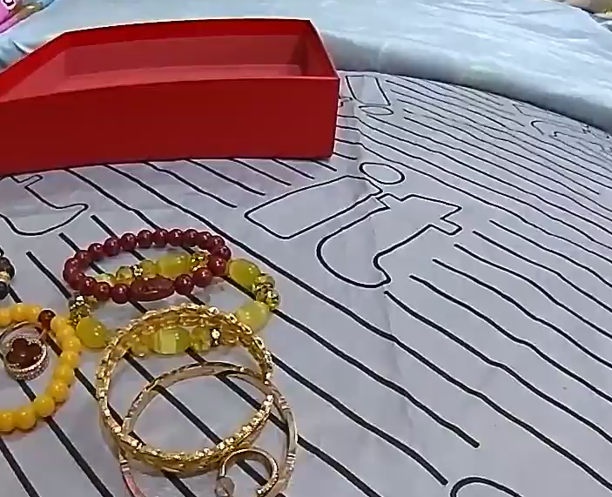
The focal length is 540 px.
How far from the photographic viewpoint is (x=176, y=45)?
49.3 cm

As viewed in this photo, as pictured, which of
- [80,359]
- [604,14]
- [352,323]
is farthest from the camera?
[604,14]

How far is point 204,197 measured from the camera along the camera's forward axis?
0.909ft

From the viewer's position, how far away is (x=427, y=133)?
0.377 metres

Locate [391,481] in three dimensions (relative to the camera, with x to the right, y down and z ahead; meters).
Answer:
(0.025, 0.067, 0.145)

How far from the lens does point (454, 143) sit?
1.205ft

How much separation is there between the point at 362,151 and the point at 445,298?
146 millimetres

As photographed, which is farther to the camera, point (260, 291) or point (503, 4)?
point (503, 4)

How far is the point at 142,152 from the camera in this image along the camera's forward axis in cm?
30.8

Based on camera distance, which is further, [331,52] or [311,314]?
[331,52]

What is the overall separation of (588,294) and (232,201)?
0.589 feet

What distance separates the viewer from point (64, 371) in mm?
168

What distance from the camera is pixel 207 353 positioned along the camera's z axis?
0.186 meters

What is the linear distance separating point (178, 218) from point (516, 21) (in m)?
0.816

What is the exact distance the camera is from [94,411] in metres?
0.161

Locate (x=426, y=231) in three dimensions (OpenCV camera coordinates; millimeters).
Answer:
(58, -9, 261)

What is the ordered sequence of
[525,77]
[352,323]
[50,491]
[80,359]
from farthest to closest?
[525,77], [352,323], [80,359], [50,491]

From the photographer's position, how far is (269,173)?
0.300m

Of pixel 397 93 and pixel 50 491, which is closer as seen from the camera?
pixel 50 491

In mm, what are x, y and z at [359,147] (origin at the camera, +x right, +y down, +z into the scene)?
(33, -65, 341)

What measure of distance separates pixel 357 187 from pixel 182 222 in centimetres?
9.7

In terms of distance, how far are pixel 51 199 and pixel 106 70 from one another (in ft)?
0.894

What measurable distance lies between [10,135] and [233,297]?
0.191 meters
